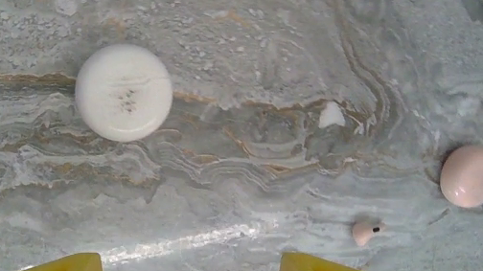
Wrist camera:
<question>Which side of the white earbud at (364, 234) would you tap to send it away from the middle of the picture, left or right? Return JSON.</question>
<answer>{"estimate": "left"}</answer>
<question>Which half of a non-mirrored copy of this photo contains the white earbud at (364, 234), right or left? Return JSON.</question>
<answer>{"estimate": "right"}</answer>
